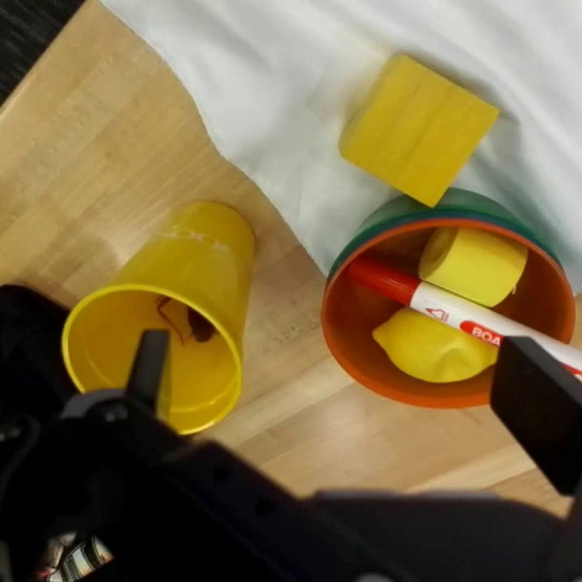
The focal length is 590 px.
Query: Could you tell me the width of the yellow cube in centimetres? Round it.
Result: 5 cm
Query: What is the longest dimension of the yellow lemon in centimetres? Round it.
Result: 6 cm
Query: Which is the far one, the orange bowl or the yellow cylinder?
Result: The orange bowl
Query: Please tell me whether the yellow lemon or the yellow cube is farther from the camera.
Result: The yellow lemon
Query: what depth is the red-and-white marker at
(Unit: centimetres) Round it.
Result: 30 cm
